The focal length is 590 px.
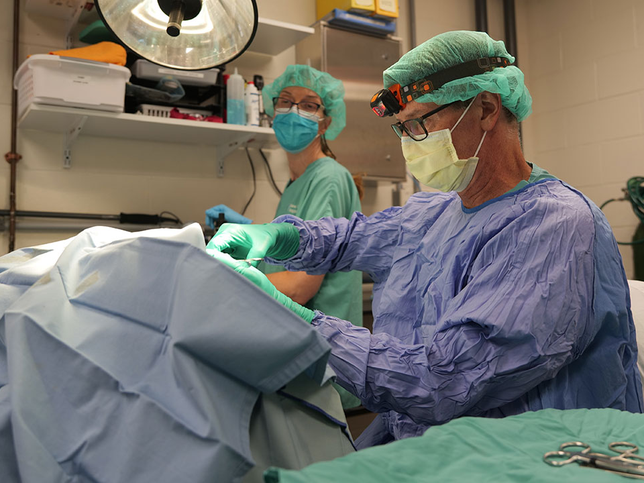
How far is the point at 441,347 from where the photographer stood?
0.89 meters

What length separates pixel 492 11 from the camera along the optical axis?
3.73 meters

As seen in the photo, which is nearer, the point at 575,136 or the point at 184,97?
the point at 184,97

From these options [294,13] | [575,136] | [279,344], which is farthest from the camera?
[575,136]

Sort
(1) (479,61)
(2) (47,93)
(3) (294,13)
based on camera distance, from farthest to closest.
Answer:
(3) (294,13)
(2) (47,93)
(1) (479,61)

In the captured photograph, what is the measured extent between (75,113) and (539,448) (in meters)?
1.98

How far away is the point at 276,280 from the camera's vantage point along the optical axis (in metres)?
1.88

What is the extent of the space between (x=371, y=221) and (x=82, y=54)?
127 cm

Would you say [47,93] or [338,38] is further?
[338,38]

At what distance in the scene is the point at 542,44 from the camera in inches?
148

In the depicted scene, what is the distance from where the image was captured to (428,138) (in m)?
1.20

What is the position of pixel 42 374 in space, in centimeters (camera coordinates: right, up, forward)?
(-27, -13, 55)

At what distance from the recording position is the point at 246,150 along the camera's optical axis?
280cm

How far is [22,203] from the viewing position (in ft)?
7.62

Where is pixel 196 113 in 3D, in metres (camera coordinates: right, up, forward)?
(-0.51, 0.52, 2.39)

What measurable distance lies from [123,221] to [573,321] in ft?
6.37

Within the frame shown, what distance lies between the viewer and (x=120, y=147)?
2.52 m

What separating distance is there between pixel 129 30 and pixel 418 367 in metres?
0.77

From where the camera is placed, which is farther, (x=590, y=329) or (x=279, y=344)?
(x=590, y=329)

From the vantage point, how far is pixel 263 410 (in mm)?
603

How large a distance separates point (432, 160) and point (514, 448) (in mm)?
739

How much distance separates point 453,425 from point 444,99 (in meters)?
0.75

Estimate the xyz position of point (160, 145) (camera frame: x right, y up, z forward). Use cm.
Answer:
(-72, 43, 260)
